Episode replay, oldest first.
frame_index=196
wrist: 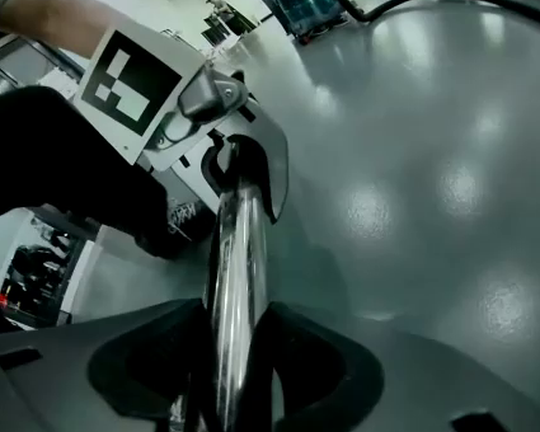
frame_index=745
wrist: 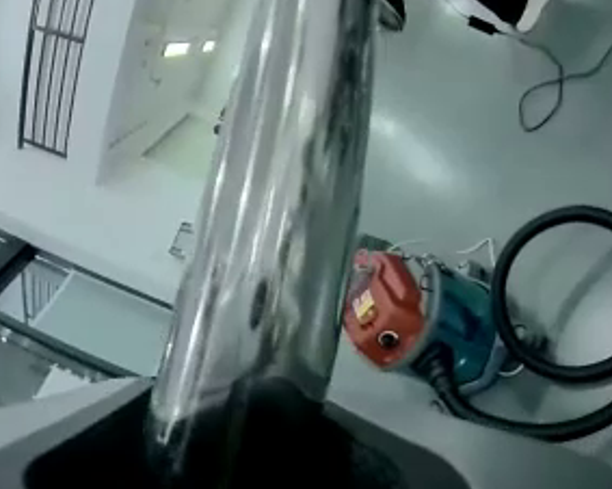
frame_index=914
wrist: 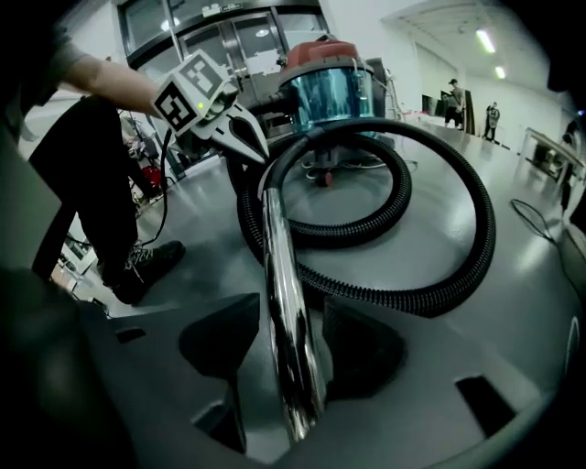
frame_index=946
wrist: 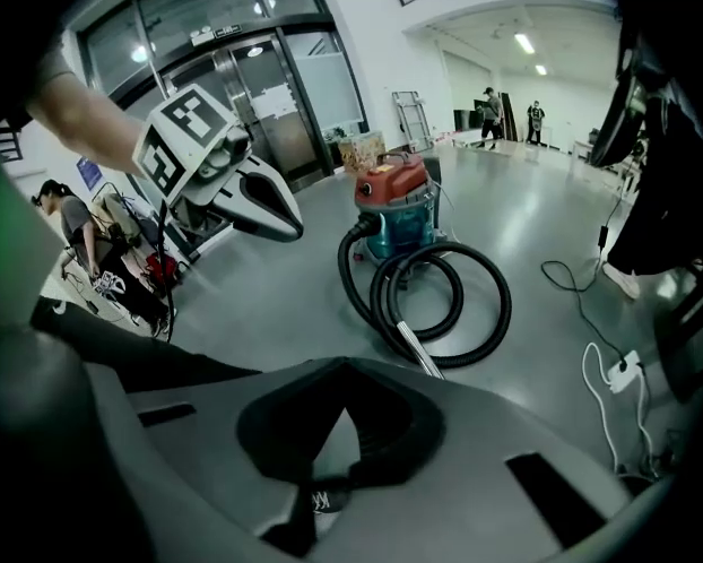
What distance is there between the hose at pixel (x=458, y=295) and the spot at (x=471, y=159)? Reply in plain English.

Looks like 2468mm.

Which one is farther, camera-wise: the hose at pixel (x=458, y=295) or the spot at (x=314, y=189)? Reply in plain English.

My answer is the spot at (x=314, y=189).

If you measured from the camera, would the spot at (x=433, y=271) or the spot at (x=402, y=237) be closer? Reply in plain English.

The spot at (x=402, y=237) is closest.

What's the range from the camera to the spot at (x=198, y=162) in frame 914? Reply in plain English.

Depth: 2190mm.

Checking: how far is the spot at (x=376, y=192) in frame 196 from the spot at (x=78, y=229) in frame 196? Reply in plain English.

It's about 2188mm.

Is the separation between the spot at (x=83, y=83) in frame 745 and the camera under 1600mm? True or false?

False.

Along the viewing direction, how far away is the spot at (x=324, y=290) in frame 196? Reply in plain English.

Its depth is about 274mm.

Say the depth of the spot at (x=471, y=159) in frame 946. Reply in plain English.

About 1771mm from the camera.

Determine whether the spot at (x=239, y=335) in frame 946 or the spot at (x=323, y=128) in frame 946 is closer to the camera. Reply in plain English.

The closer one is the spot at (x=239, y=335) in frame 946.

